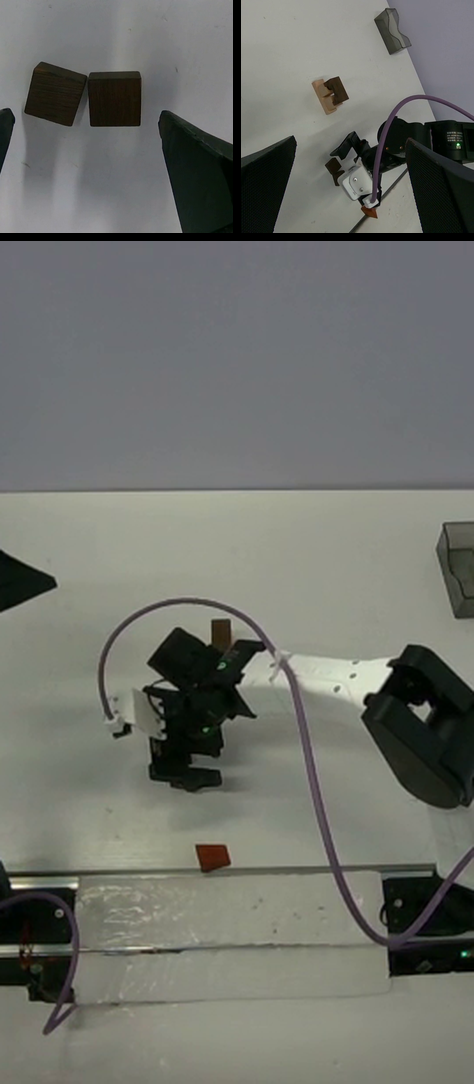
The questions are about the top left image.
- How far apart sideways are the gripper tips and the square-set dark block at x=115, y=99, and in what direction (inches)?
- Right 0.7 inches.
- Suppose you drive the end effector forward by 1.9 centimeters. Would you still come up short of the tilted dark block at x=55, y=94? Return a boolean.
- False
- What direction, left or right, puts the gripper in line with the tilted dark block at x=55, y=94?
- Left.
